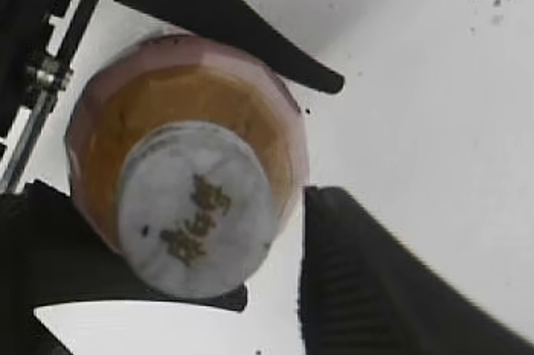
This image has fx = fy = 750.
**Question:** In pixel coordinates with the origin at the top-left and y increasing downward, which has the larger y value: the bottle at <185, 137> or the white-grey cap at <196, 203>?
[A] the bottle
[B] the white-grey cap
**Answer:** [B]

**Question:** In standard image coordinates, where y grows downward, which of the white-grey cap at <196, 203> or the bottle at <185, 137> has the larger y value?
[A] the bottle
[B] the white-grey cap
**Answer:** [B]

